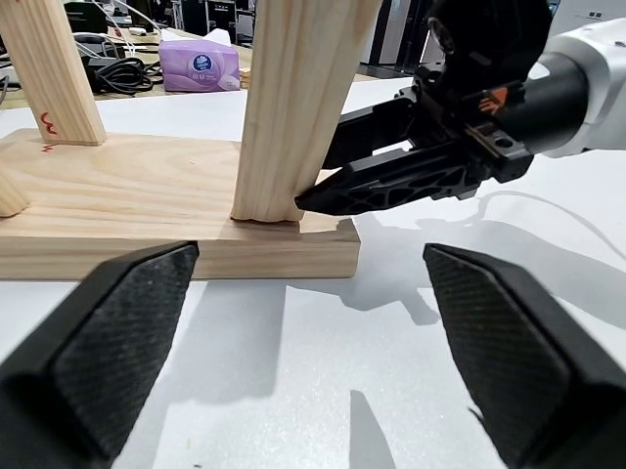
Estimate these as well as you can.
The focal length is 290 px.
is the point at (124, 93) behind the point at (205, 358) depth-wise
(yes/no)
yes

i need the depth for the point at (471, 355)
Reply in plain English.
2.8 inches, roughly.

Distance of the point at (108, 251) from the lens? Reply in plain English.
It's about 5.7 inches away.

